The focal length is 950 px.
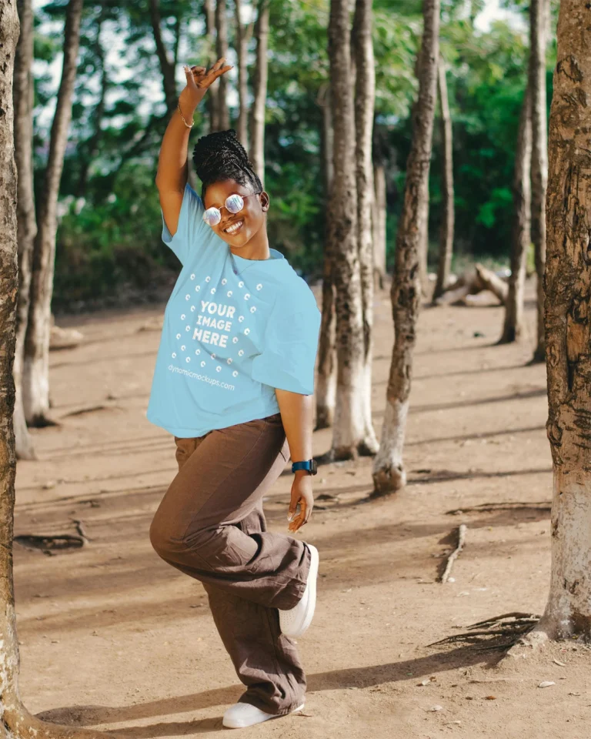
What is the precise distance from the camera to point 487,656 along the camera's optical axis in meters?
3.90

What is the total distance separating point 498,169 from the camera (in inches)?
1110

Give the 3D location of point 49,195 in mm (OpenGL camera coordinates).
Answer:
(-2743, 1936, -10547)

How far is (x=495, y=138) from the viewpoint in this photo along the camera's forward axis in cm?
2792

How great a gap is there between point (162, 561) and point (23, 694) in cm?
205

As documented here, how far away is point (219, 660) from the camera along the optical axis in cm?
429

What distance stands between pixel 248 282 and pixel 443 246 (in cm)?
1665

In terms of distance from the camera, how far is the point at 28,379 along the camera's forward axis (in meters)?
10.8

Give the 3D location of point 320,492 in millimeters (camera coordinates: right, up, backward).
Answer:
(199, -978, -7531)

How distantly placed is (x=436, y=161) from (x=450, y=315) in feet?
40.7

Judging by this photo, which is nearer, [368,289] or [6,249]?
[6,249]

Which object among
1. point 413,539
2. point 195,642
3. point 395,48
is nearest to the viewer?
point 195,642

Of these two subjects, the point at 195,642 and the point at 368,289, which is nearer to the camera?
the point at 195,642

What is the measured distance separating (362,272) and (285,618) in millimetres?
5647

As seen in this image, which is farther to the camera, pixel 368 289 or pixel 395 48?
pixel 395 48

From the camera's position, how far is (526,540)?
582 centimetres

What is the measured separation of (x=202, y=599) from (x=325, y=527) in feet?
4.99

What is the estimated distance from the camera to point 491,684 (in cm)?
362

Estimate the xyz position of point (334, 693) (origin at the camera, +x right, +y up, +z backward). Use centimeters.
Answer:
(15, -128, -372)

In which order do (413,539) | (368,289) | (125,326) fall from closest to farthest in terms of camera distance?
1. (413,539)
2. (368,289)
3. (125,326)

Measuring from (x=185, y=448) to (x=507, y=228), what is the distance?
25568 millimetres

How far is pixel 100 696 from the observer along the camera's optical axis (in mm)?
3957

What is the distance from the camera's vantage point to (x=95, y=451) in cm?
995
